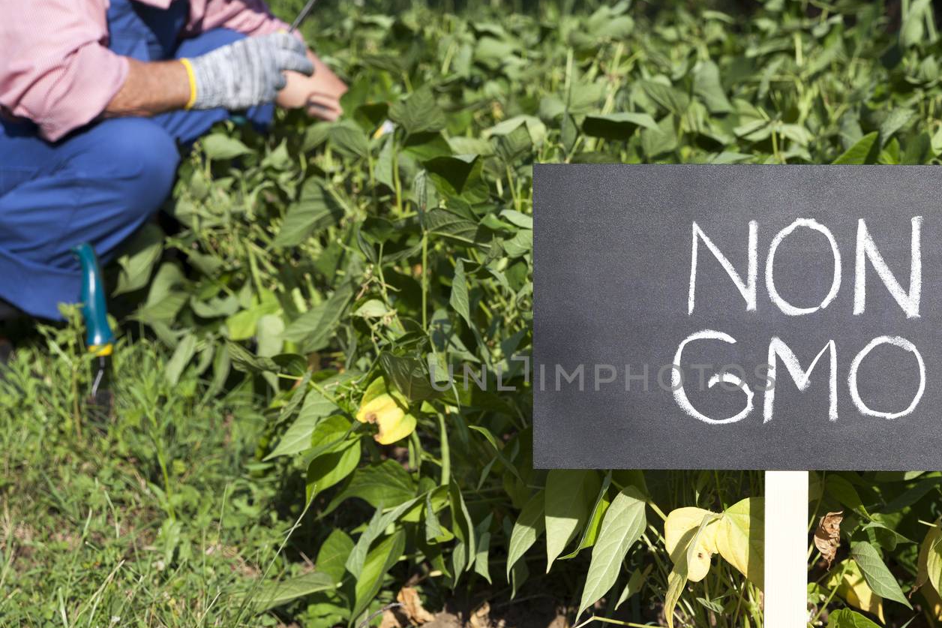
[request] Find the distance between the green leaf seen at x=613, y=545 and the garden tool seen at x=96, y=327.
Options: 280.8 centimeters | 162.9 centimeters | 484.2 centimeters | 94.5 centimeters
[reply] 94.5 centimeters
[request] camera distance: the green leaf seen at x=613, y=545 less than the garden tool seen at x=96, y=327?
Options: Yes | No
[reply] Yes
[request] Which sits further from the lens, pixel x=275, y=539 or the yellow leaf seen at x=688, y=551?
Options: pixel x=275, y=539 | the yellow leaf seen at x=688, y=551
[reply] pixel x=275, y=539
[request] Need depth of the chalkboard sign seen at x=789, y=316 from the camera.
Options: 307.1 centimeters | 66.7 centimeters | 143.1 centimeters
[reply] 143.1 centimeters
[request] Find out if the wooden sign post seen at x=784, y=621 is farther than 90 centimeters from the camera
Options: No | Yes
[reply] Yes
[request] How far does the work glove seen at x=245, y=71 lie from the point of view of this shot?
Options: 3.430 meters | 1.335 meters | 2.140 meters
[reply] 2.140 meters
